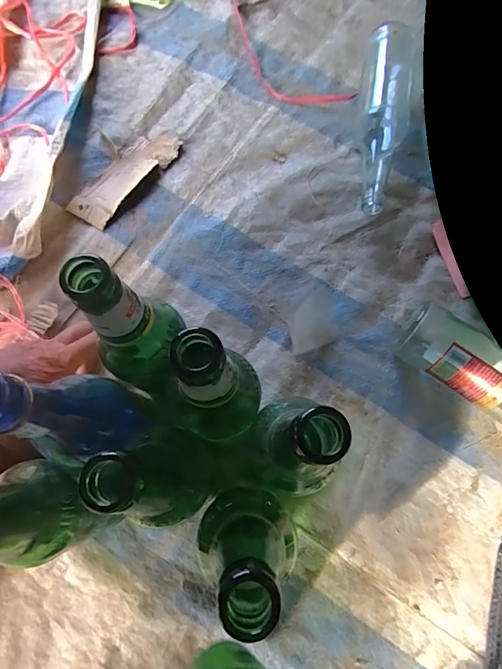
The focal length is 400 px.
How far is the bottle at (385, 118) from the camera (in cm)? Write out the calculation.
Edge pixels: (387, 22), (376, 215)
Actual size ≈ 25.8 cm
Size in pixels = √((387 − 376)² + (215 − 22)²) = 193 px
Distance from the camera = focal length × actual size / size in pixels = 400 × 25.8 / 193 = 53.5 cm
